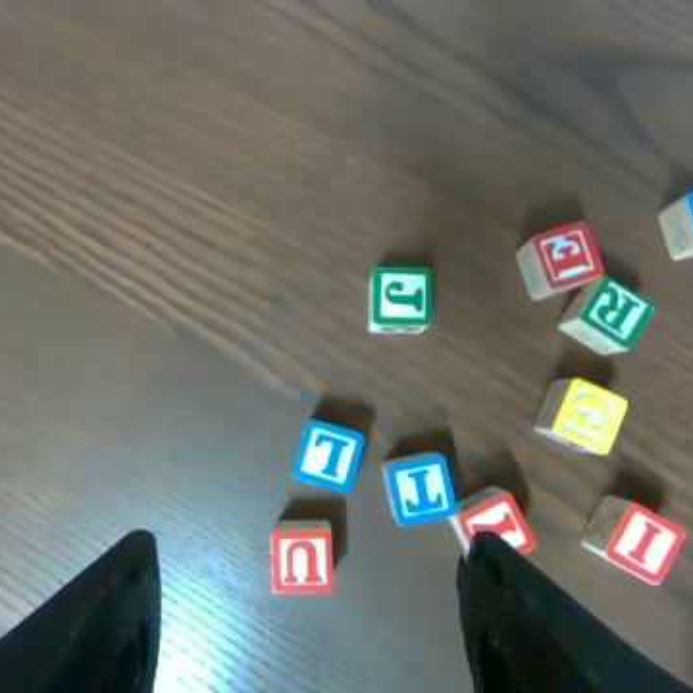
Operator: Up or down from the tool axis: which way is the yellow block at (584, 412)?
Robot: Down.
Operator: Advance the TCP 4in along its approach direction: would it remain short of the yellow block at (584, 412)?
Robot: Yes.
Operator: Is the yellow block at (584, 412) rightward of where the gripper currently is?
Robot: Yes.
